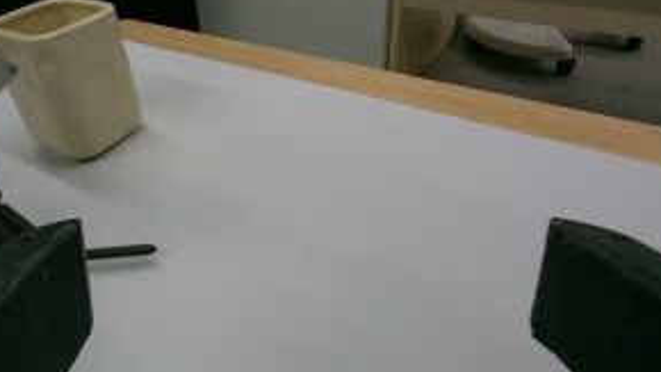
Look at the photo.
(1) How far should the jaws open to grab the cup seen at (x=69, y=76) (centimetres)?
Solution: 9.4 centimeters
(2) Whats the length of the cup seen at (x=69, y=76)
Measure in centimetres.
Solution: 13.3 centimeters
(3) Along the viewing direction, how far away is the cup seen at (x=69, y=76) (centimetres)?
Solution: 36.1 centimeters
